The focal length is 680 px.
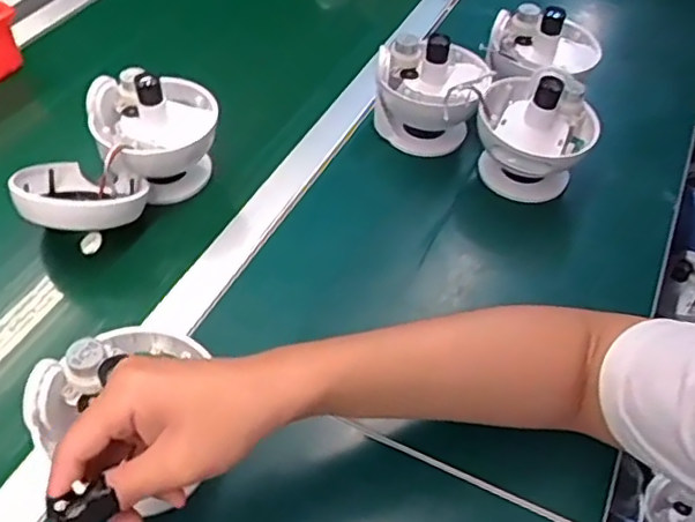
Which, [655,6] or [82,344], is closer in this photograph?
[82,344]

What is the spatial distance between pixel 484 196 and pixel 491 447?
300 mm

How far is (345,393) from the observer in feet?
1.362

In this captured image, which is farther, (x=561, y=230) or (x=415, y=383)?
(x=561, y=230)

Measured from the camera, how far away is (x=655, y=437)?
0.411m

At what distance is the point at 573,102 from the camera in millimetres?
668

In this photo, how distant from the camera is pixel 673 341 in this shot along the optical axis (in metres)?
0.428

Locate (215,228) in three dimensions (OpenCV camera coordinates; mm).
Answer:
(-137, -34, 710)

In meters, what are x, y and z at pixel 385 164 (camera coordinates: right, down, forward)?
(0.041, -0.105, 0.743)

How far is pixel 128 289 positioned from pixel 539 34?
1.690ft

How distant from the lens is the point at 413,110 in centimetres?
69.0

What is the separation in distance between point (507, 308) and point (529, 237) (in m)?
0.262

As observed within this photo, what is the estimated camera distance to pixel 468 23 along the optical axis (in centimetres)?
92.6

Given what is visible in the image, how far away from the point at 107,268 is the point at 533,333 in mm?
418

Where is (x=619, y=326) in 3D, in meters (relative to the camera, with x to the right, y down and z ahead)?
(0.192, 0.046, 0.484)

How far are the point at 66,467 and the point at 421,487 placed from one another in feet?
0.831

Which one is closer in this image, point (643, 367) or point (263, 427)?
point (263, 427)

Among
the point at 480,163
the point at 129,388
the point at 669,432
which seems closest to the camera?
the point at 129,388

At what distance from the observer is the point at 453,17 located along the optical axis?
0.927 meters

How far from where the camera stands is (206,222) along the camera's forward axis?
0.703 m

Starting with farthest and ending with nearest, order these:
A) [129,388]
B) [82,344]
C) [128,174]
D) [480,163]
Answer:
[480,163] > [128,174] > [82,344] > [129,388]

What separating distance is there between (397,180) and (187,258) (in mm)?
237

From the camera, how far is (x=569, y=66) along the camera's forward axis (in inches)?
29.24
